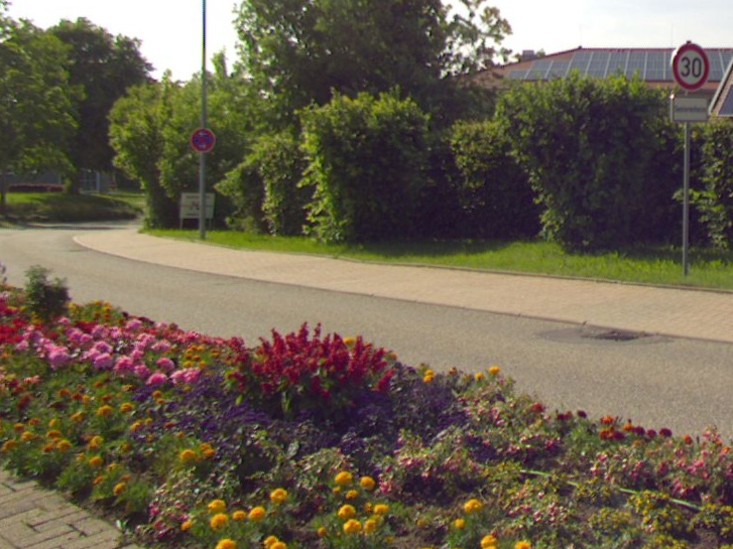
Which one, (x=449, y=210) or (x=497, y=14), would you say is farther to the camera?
(x=497, y=14)

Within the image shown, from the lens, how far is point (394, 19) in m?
27.5

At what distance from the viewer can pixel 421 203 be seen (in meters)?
22.3

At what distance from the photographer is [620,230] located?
16119 millimetres

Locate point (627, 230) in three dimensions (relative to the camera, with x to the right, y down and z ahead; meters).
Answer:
(4.29, -0.67, 16.27)

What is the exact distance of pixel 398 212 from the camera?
68.1 ft

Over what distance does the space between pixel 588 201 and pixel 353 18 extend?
1122cm

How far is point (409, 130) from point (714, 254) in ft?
23.3

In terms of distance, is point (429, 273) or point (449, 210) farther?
point (449, 210)

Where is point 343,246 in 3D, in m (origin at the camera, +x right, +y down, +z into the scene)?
(-0.41, -0.55, 20.57)

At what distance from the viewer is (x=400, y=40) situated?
27.4 meters

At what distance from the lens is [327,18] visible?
92.2ft

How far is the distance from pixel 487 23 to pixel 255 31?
631 cm

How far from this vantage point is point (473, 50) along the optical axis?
27.2 metres

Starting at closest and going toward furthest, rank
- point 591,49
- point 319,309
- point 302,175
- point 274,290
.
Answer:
point 319,309
point 274,290
point 302,175
point 591,49

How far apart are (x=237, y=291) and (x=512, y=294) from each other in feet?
14.4

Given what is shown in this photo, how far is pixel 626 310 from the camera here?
11.3 m

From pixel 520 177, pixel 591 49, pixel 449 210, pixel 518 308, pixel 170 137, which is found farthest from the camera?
pixel 591 49

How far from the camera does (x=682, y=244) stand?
17.4 metres

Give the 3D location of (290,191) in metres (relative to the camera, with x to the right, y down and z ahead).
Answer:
(-1.74, -1.96, 25.09)

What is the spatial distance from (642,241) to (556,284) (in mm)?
5290

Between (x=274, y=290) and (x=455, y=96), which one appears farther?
(x=455, y=96)

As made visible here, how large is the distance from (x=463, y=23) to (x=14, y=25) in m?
60.2
